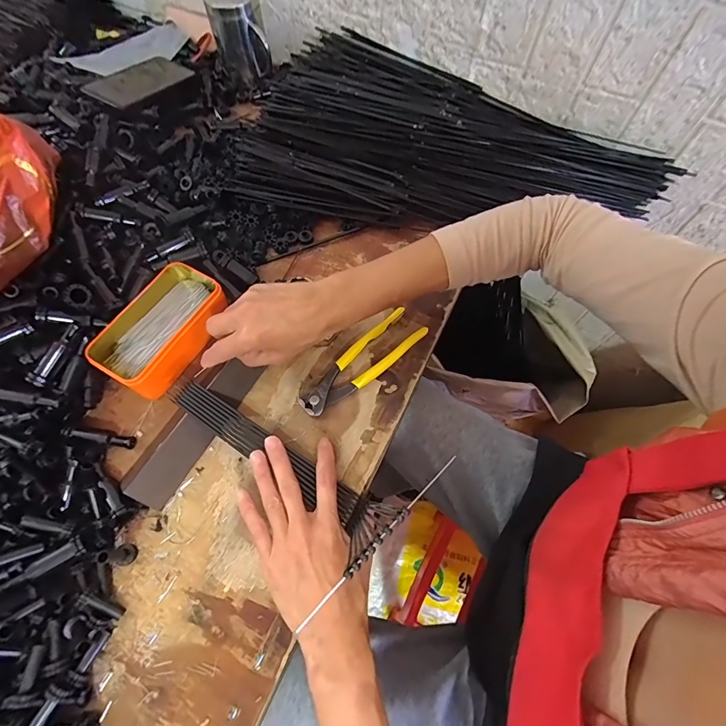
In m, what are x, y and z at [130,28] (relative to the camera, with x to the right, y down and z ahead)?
(-0.412, -0.593, 0.682)

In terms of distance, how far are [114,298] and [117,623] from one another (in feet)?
1.012

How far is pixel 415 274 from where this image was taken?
1.215ft

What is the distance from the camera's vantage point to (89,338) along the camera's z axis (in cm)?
40.1

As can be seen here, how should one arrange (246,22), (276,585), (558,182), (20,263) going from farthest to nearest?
(246,22)
(558,182)
(20,263)
(276,585)

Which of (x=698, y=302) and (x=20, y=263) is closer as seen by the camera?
(x=698, y=302)

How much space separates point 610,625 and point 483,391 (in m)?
0.561

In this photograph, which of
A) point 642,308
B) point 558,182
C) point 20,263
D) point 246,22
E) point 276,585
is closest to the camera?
point 642,308

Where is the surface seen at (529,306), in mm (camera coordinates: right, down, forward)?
(364, -122, 841)

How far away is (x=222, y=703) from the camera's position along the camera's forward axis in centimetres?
31.1

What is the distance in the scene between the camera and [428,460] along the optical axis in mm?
474

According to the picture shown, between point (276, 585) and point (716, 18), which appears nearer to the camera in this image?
point (276, 585)

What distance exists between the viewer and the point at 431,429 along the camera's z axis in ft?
1.523

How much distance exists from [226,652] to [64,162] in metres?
0.549

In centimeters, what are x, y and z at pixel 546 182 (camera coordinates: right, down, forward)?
(23.8, -23.5, 50.0)

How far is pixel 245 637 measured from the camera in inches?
13.03

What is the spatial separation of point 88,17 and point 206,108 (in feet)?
1.119

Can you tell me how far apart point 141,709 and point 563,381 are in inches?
36.11

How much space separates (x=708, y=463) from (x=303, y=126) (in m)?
0.542

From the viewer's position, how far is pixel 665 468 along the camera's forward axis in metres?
0.227

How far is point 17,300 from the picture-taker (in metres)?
0.393

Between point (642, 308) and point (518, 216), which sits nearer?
point (642, 308)

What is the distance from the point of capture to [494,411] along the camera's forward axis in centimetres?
86.0
